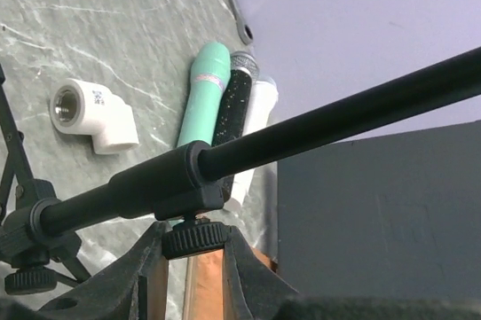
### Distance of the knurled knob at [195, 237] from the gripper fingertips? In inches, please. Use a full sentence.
The gap from the gripper tips to the knurled knob at [195, 237] is around 0.9 in.

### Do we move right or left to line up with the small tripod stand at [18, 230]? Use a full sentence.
With respect to the fingers, the small tripod stand at [18, 230] is located on the left.

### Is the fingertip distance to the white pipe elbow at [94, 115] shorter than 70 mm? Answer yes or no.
No

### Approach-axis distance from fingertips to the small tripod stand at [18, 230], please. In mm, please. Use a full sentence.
The remaining forward travel before the fingers are even with the small tripod stand at [18, 230] is 10 mm.

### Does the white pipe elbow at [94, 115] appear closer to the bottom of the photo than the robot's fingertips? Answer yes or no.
No.

